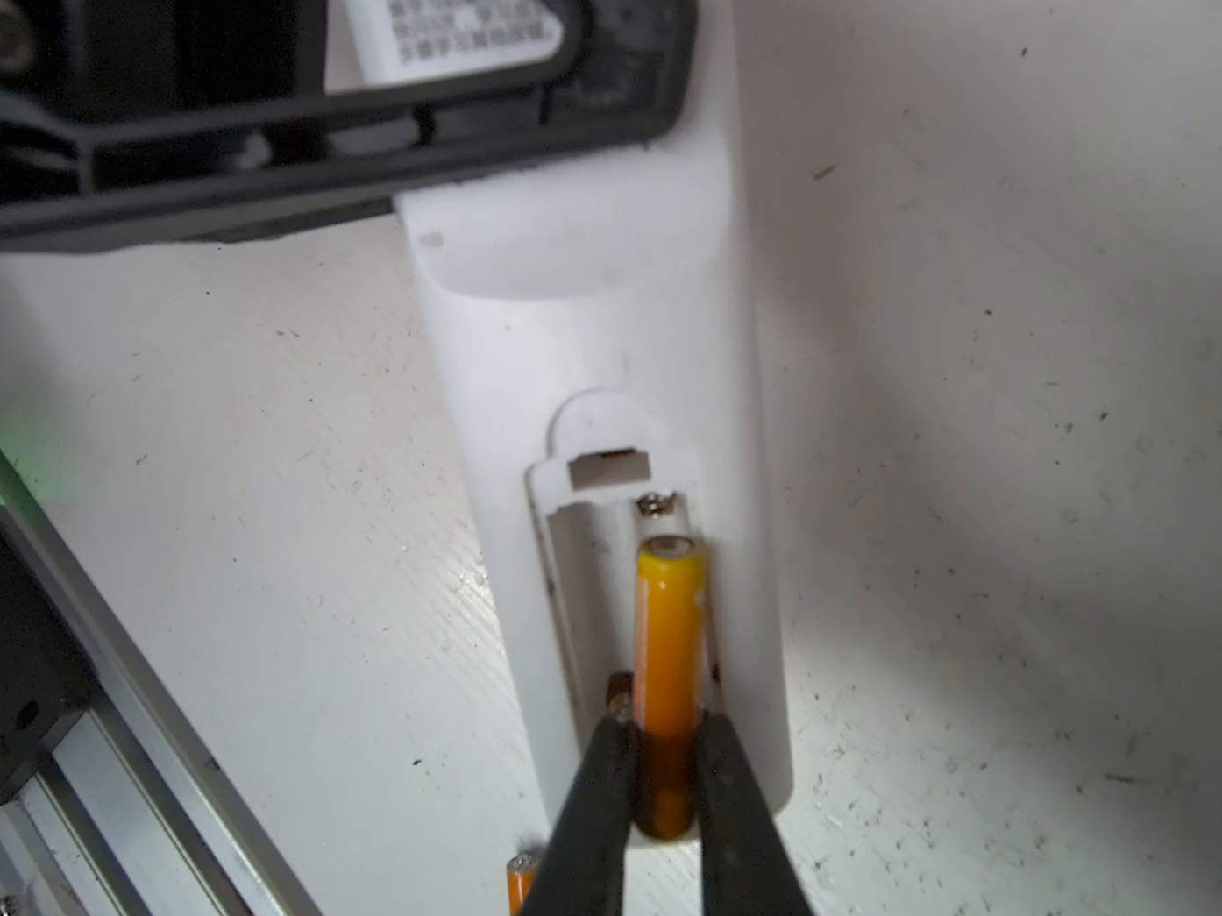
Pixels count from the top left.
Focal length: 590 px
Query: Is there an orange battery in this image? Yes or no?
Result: yes
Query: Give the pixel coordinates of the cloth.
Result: I don't see any cloth in this image.
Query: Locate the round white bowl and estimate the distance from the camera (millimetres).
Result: I can't see the round white bowl here.
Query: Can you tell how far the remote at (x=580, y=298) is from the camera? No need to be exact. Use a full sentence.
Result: The camera sees the remote at (x=580, y=298) at a depth of 80mm.
